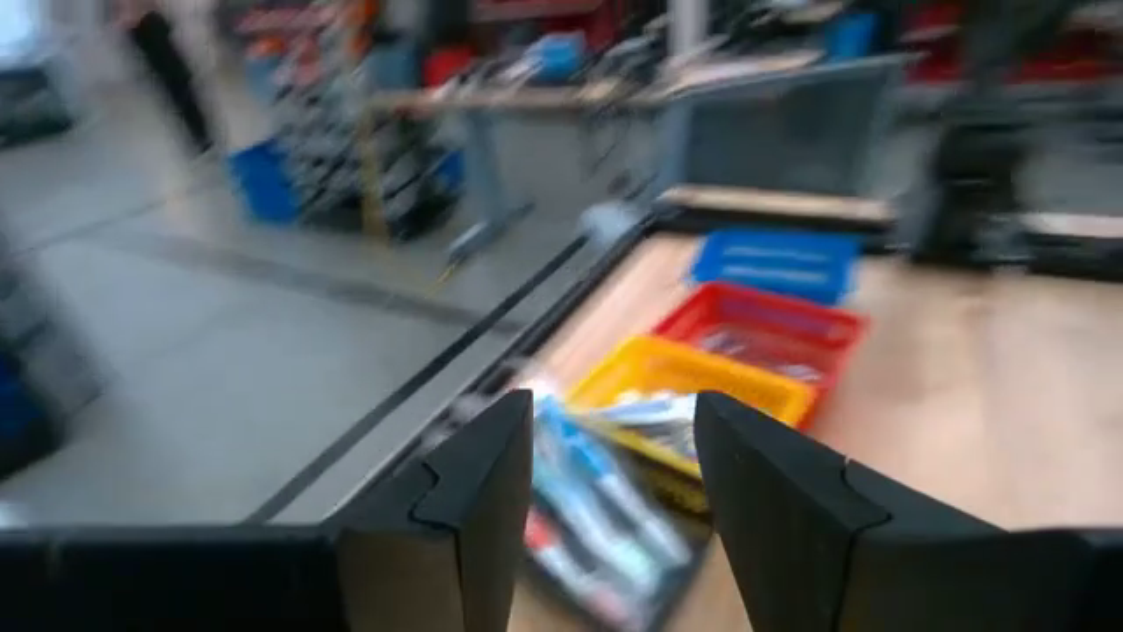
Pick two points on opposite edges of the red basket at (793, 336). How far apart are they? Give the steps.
Real size ≈ 14.7 cm
Edge pixels: (697, 288), (840, 374)
Size in the image = √((840 - 697)² + (374 - 288)²) = 167 px
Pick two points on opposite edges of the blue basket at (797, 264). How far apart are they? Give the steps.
Real size ≈ 15.5 cm
Edge pixels: (698, 259), (852, 271)
Size in the image = √((852 - 698)² + (271 - 259)²) = 154 px
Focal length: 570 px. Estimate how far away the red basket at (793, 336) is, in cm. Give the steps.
Depth = focal length × real size / size in the image = 570 × 14.7 / 167 = 50.2 cm
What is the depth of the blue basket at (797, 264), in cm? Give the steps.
Depth = focal length × real size / size in the image = 570 × 15.5 / 154 = 57.4 cm
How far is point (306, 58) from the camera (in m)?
2.87
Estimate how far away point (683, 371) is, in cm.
46.9
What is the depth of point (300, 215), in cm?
348.2
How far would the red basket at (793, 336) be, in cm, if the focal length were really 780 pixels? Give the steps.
Depth = focal length × real size / size in the image = 780 × 14.7 / 167 = 68.7 cm
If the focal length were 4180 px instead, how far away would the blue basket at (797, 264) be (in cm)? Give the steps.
Depth = focal length × real size / size in the image = 4180 × 15.5 / 154 = 420.7 cm
